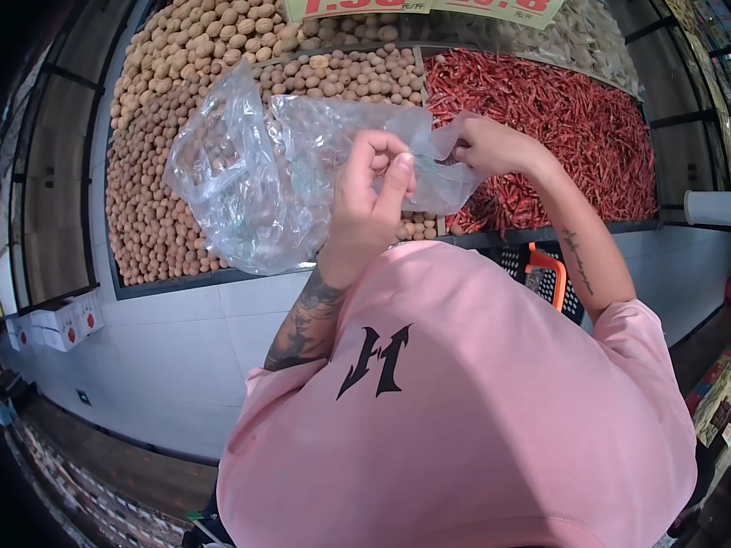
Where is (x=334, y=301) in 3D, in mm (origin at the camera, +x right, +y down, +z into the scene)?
(-33, 30, 298)

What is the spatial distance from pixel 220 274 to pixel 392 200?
1.372 ft

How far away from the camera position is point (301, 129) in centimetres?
40.1

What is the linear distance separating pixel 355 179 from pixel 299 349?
21.8 cm

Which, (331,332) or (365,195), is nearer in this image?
(365,195)

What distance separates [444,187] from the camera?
0.29m

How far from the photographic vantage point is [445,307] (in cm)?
28.1

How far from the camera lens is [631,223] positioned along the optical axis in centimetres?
49.9

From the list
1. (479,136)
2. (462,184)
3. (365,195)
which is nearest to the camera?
(365,195)

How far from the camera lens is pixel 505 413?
6.01 inches

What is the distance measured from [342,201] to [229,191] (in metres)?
0.25

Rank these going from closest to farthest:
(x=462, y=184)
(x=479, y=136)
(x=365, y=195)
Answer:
1. (x=365, y=195)
2. (x=479, y=136)
3. (x=462, y=184)

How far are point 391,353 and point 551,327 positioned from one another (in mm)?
151

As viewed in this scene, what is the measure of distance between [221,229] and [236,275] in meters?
0.14

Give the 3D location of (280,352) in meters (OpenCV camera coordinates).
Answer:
(-0.111, 0.101, 0.341)

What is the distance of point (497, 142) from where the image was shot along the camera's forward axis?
0.832 ft

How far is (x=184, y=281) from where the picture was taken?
508 millimetres

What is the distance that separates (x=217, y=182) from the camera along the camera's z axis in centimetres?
35.9

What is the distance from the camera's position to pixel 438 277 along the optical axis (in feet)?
1.10

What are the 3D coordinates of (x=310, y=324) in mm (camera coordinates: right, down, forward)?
(-64, 58, 316)

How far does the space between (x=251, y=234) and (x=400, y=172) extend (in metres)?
0.25

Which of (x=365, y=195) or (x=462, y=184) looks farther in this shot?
(x=462, y=184)
